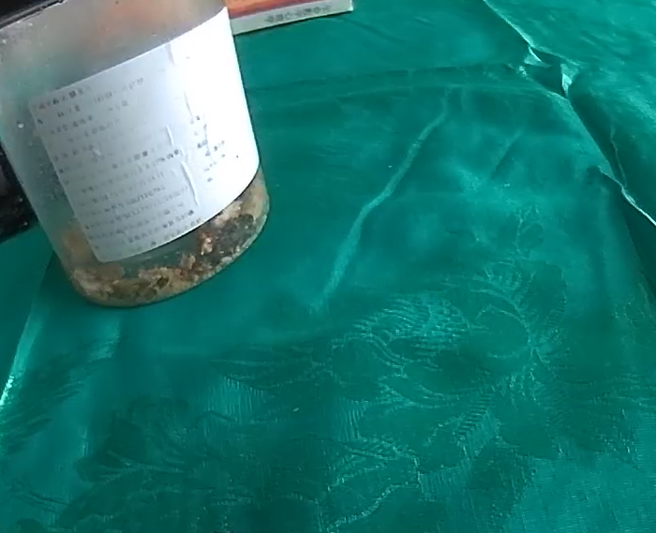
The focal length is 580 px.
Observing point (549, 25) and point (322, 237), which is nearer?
point (322, 237)

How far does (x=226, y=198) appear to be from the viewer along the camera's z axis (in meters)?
0.190

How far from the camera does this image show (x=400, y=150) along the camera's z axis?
0.238 meters

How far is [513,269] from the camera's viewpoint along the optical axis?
172 millimetres

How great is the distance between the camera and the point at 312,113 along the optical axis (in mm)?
281

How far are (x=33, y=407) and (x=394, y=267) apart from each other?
12.4cm

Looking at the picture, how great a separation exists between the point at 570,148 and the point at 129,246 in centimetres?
17.1

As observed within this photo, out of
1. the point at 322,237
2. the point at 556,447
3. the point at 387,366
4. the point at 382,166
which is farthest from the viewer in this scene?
the point at 382,166

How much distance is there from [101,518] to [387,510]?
0.244ft

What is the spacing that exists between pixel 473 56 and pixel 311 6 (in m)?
0.155

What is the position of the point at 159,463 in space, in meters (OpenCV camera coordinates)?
(-0.045, 0.049, 0.141)

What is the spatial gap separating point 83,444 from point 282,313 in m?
0.071

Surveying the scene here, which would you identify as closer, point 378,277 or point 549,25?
point 378,277

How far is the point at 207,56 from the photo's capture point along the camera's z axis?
0.165 m

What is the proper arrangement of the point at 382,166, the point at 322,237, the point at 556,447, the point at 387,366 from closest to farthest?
the point at 556,447
the point at 387,366
the point at 322,237
the point at 382,166

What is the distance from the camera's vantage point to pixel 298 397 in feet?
0.489

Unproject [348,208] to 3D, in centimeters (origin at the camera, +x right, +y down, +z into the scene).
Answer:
(0.7, -2.1, 21.1)

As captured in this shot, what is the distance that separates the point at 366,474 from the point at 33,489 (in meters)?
0.097

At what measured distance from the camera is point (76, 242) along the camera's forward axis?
0.177 metres

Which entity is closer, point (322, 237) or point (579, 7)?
point (322, 237)

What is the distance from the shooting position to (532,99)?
0.854 ft

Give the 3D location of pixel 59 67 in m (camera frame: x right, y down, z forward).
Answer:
(-0.073, -0.055, 0.137)

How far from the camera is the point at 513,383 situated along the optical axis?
139 mm
